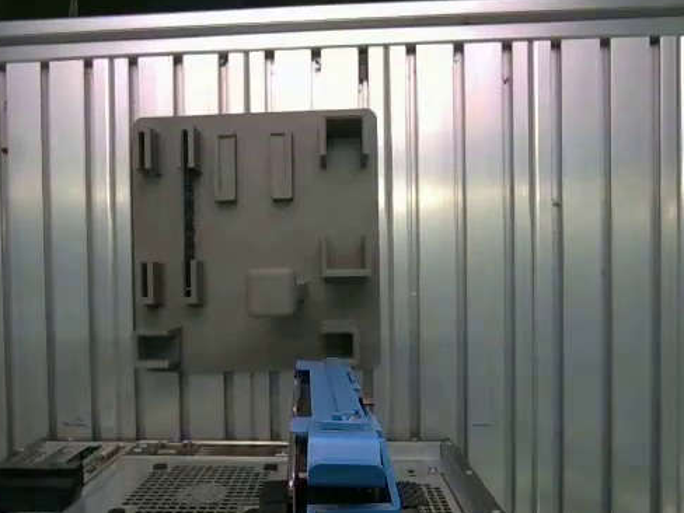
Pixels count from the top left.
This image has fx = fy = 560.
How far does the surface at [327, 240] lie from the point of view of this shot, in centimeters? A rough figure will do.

Roughly 47 centimeters.

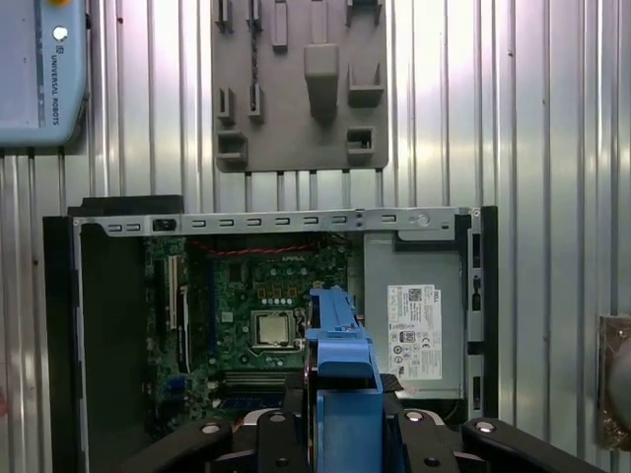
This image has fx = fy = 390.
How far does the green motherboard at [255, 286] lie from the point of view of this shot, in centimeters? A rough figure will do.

Roughly 47 centimeters.

